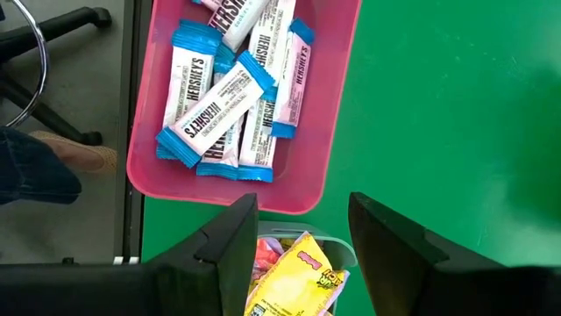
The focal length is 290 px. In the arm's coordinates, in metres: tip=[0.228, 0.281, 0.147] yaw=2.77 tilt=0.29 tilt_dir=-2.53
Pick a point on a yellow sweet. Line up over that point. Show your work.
Yellow sweet: at (298, 272)
Where the gripper would land: (266, 158)
Gap right in the picture ≈ 0.018 m
Gap up in the picture ≈ -0.078 m
Picture right, in the arm's axes = (cos(yaw), sin(yaw)) = (cos(2.77), sin(2.77)) = (-0.932, 0.363)
Picture up, in the arm's axes = (-sin(yaw), cos(yaw)) = (-0.363, -0.932)
Move = gap right × picture right + gap up × picture up = 0.018 × (-0.932, 0.363) + (-0.078) × (-0.363, -0.932) = (0.012, 0.079) m
Target = tip + move = (0.228, 0.281) + (0.012, 0.079) = (0.240, 0.360) m
Length of the move = √(0.012² + 0.079²) = 0.080 m
Lined up before the move (within 0.02 m)? 0.080 ≥ 0.02, so no
